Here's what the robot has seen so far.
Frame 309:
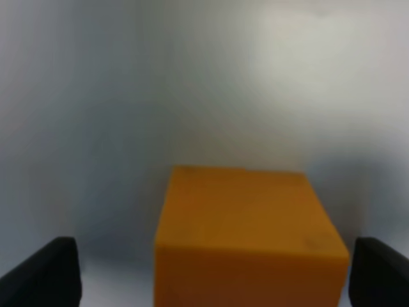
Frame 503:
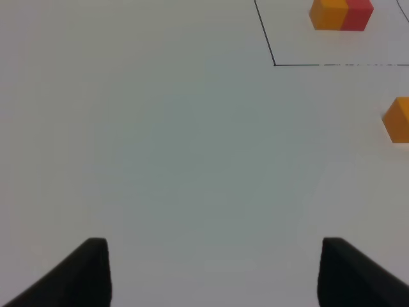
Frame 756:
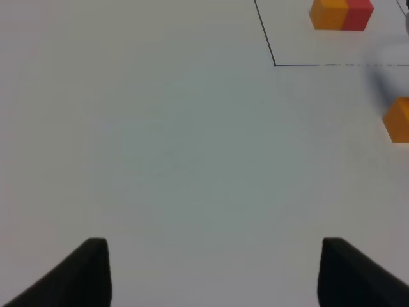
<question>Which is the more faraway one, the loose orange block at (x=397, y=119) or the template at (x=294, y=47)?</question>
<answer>The template.</answer>
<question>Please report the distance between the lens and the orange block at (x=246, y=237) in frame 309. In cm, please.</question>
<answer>9.3 centimetres.</answer>
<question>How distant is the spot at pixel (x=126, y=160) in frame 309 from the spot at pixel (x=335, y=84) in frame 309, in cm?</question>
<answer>6.9 centimetres.</answer>
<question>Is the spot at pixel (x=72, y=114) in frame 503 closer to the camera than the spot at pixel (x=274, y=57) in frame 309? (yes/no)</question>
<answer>No.</answer>
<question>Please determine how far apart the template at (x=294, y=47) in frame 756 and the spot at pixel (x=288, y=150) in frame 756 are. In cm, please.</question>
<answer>16.0 centimetres.</answer>
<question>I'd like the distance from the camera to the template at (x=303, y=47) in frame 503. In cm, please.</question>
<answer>47.0 centimetres.</answer>
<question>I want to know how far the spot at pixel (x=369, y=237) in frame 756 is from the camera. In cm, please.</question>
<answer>32.1 centimetres.</answer>
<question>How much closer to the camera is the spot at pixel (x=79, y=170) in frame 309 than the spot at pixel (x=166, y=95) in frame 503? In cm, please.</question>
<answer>27.7 centimetres.</answer>
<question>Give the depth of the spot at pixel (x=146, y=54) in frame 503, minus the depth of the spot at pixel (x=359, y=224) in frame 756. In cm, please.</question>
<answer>11.1 centimetres.</answer>
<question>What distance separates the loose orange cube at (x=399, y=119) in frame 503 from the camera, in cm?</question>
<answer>37.8 centimetres.</answer>
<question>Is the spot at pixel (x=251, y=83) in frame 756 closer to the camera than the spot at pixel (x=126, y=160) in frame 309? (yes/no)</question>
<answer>No.</answer>
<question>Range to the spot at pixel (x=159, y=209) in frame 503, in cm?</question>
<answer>32.1 centimetres.</answer>
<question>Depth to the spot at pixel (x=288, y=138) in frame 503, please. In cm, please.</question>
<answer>38.0 centimetres.</answer>
